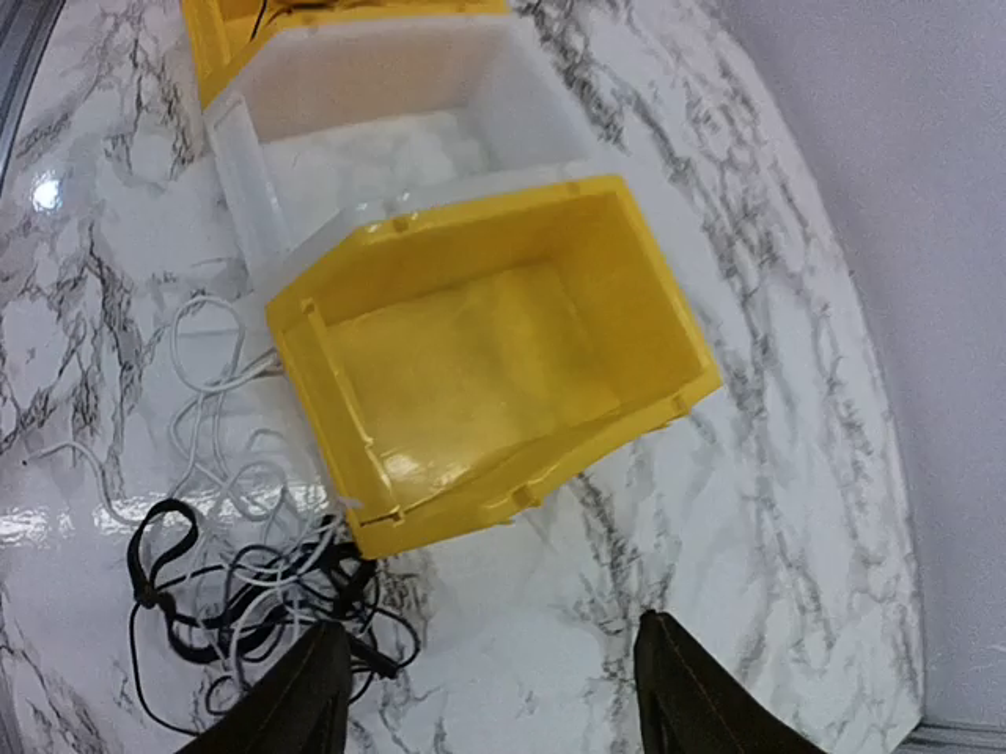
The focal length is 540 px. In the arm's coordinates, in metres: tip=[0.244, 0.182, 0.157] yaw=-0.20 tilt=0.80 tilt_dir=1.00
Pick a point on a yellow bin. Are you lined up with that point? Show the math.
Yellow bin: pixel (477, 346)
Going straight down, the gripper lands at: (372, 573)
Gap right in the picture ≈ 0.053 m
Gap up in the picture ≈ 0.117 m
Picture right, in the arm's axes = (cos(yaw), sin(yaw)) = (cos(-0.20), sin(-0.20)) = (0.980, -0.199)
Picture up, in the arm's axes = (-sin(yaw), cos(yaw)) = (0.199, 0.980)
Move = gap right × picture right + gap up × picture up = 0.053 × (0.980, -0.199) + 0.117 × (0.199, 0.980) = (0.075, 0.104) m
New position = tip + move = (0.244, 0.182) + (0.075, 0.104) = (0.319, 0.286) m
Length of the move = √(0.075² + 0.104²) = 0.128 m
Lined up (within 0.02 m)? 0.128 ≥ 0.02, so no
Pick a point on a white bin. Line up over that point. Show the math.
White bin: pixel (357, 121)
Going straight down, the gripper lands at: (372, 573)
Gap right in the picture ≈ -0.025 m
Gap up in the picture ≈ 0.253 m
Picture right, in the arm's axes = (cos(yaw), sin(yaw)) = (cos(-0.20), sin(-0.20)) = (0.980, -0.199)
Picture up, in the arm's axes = (-sin(yaw), cos(yaw)) = (0.199, 0.980)
Move = gap right × picture right + gap up × picture up = -0.025 × (0.980, -0.199) + 0.253 × (0.199, 0.980) = (0.026, 0.253) m
New position = tip + move = (0.244, 0.182) + (0.026, 0.253) = (0.270, 0.435) m
Length of the move = √(0.026² + 0.253²) = 0.254 m
Lined up already (within 0.02 m)? 0.254 ≥ 0.02, so no
